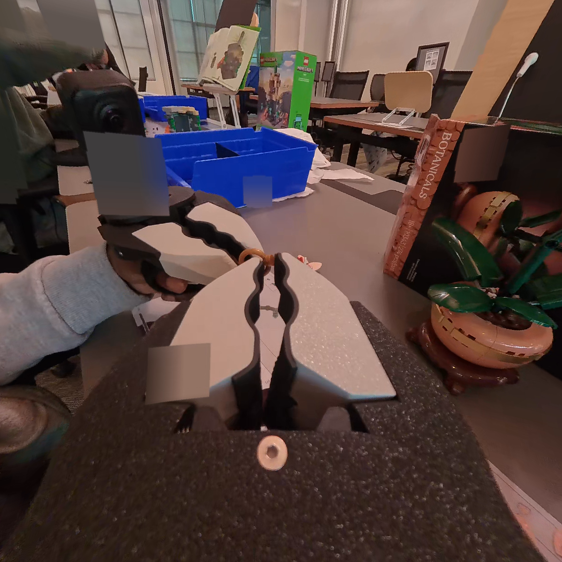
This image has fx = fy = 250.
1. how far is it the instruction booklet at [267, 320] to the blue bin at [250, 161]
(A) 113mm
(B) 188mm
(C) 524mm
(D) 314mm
(D)
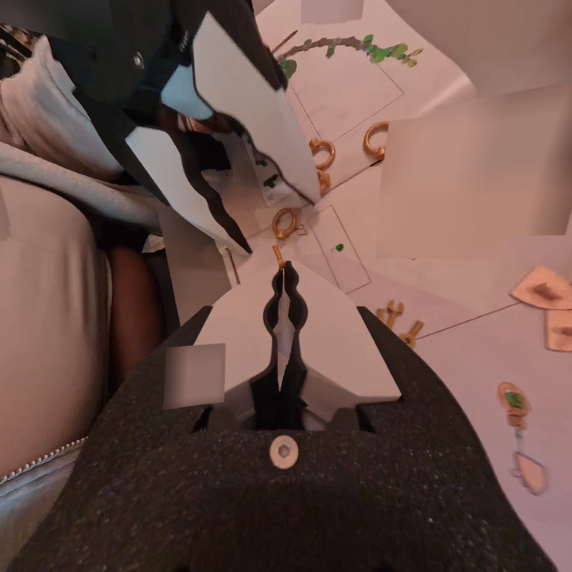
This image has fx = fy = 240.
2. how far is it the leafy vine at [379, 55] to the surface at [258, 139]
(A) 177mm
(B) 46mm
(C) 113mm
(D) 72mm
(C)
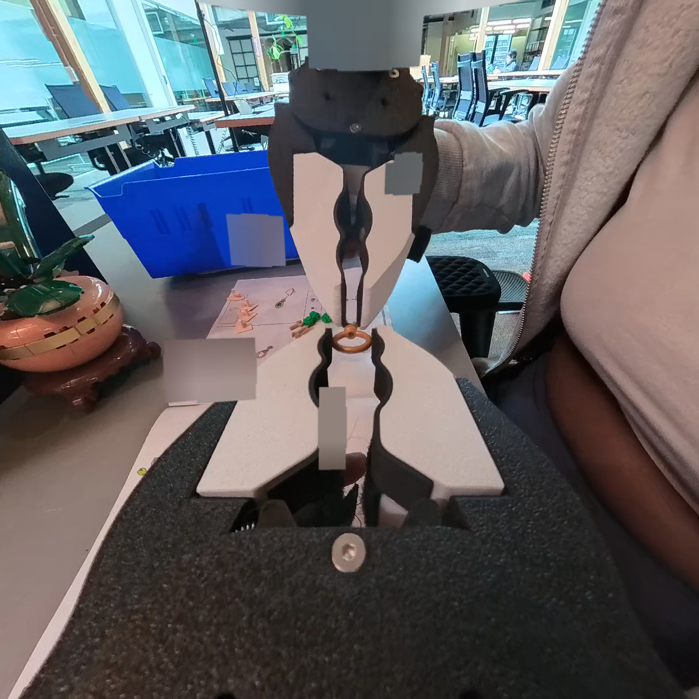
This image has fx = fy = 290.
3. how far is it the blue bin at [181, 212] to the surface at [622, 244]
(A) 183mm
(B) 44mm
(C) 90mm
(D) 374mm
(D)
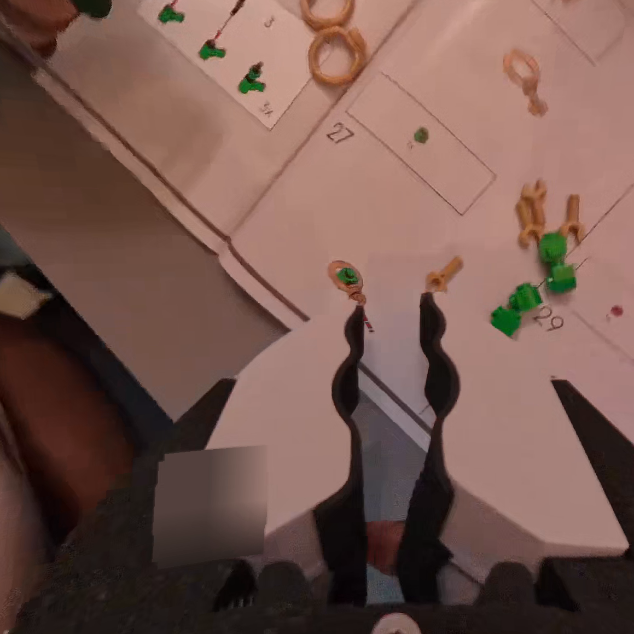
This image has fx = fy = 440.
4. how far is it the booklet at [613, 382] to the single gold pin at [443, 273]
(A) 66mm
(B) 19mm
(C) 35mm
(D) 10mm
(A)
